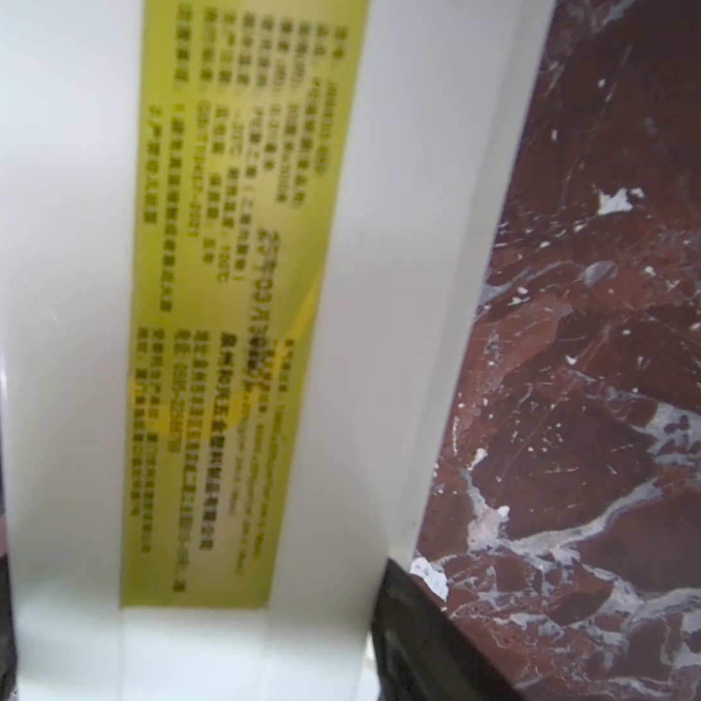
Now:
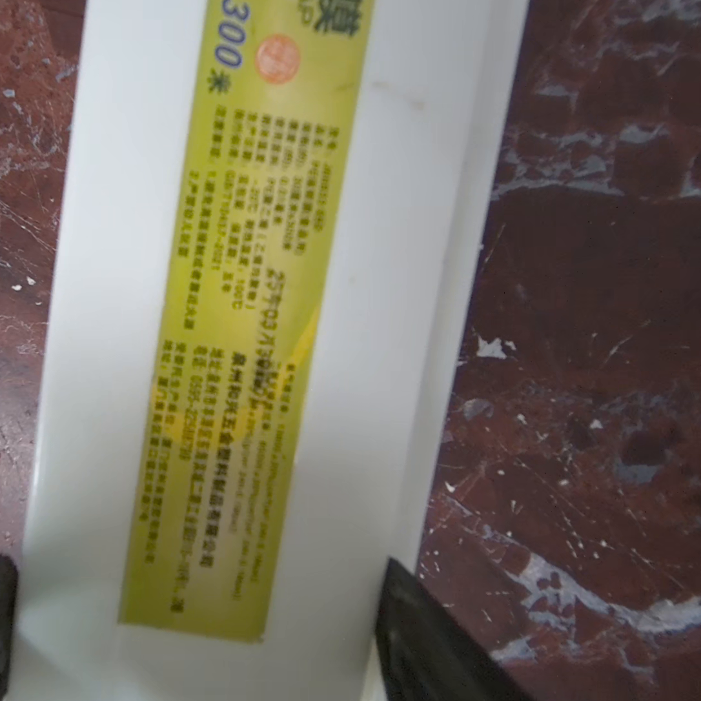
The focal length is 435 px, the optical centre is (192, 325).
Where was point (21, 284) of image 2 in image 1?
hidden
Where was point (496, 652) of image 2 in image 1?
[621, 499]
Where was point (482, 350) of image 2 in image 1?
[604, 207]
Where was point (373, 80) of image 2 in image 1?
moved
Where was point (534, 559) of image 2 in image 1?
[662, 408]
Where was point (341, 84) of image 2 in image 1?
moved
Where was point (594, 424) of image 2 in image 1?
out of view
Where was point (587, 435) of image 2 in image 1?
out of view
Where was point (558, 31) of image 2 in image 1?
out of view
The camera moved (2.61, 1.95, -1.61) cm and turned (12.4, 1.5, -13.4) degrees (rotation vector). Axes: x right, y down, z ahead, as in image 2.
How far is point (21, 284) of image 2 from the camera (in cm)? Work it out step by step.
Match in image 1: hidden, so can't triangulate
Depth by eye ≈ 17.5 cm
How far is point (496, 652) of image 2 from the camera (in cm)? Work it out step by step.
Match in image 1: (621, 499)
Lens distortion: small, but non-square pixels can throw off triangulation
Depth by eye ≈ 18.3 cm
